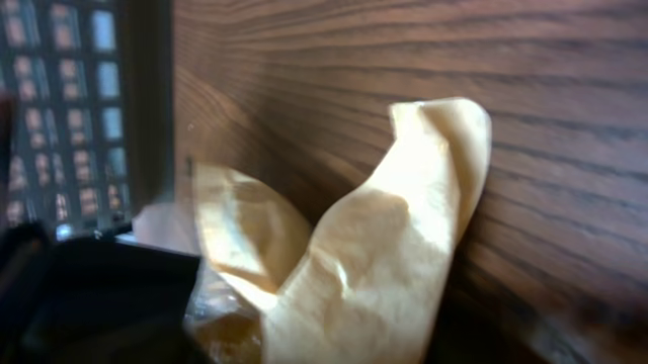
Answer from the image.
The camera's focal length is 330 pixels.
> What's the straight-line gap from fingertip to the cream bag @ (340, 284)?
Around 2.3 centimetres, I'd say.
